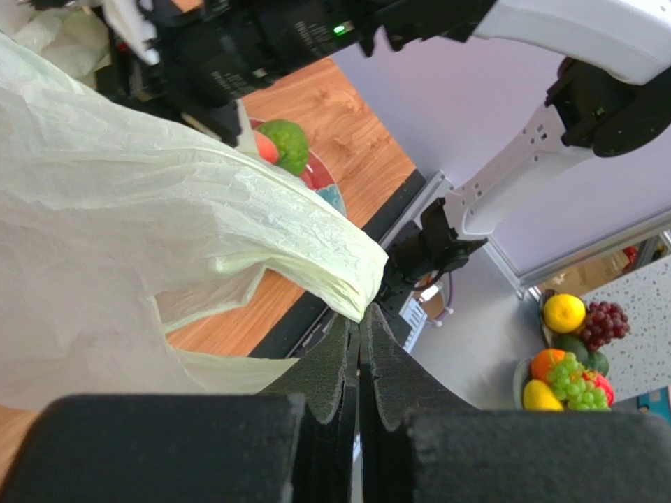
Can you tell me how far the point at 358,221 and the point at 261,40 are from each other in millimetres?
447

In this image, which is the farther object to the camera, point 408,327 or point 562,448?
point 408,327

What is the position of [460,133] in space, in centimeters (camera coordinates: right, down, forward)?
(24.0, -22.7, 85.7)

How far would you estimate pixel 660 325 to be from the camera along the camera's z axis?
2.166 metres

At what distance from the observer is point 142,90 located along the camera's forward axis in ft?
0.860

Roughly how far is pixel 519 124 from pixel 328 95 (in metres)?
0.346

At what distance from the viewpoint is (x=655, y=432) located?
0.031 meters

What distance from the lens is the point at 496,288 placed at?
34.07 inches

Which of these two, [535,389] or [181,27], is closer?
[181,27]

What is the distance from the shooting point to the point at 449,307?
0.731 m

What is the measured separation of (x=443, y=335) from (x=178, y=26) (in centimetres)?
56.8

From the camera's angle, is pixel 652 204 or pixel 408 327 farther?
pixel 652 204

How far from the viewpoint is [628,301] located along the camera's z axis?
86.24 inches

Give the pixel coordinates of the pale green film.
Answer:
[65, 209]

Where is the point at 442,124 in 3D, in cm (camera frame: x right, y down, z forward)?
(20.6, -24.6, 86.4)

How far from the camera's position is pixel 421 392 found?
78 mm

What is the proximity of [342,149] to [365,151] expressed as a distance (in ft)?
0.193

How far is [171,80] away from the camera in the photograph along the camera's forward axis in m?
0.261
